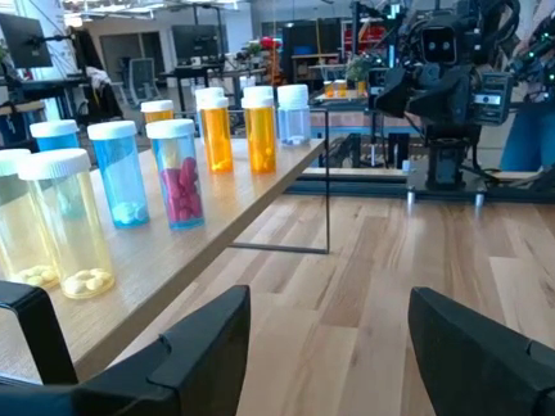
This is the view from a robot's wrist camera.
Query: left/right + up/down from the gripper's centerline to the white cap seen at x=61, y=162
[inches] Round it.
Result: left by 4 in, up by 1 in
Query: Horizontal alignment with the yellow-orange bottle seen at x=212, y=107 requires moving which way, left or right?
Result: left
Query: Would you say the end effector should go up or down, in its camera view, to point directly at the yellow-orange bottle seen at x=212, y=107?
Result: up
Query: the depth at the white cap seen at x=61, y=162, in inches? Round it.
Result: 6 in
Query: What's the remaining forward stroke to the yellow-orange bottle seen at x=212, y=107, in inches? Round it.
Result: 11 in
